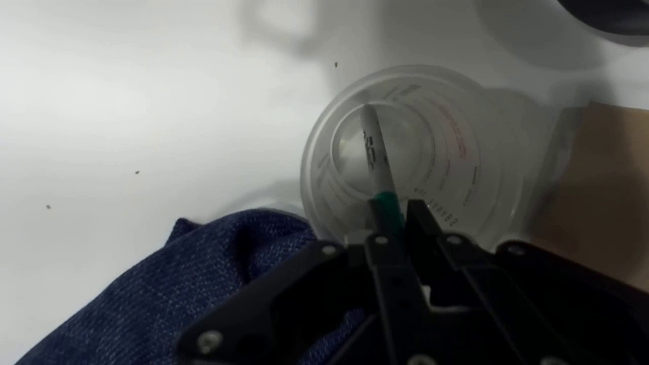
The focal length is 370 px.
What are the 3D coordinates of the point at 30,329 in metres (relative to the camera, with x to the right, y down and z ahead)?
(-0.225, 0.111, 0.282)

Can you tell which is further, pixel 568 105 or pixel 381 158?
pixel 568 105

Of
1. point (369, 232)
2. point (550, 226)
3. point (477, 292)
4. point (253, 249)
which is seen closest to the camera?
point (477, 292)

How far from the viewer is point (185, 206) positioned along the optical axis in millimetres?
265

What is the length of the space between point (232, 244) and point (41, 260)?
16.5cm

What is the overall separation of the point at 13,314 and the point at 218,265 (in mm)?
191

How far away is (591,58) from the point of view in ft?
0.825

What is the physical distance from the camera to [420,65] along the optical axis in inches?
9.58

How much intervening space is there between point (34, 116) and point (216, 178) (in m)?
0.128

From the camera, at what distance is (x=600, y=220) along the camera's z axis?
0.267 metres

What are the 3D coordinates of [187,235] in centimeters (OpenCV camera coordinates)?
(-8.7, 3.3, 23.2)

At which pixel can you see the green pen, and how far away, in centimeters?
(380, 170), 19.2 centimeters

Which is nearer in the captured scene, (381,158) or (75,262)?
(381,158)

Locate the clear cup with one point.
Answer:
(453,172)

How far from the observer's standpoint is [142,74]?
0.249 m

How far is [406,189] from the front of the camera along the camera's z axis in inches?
9.83

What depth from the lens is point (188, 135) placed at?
25.6 cm

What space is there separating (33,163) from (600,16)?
1.278 ft

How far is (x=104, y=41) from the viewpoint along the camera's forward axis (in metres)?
0.244
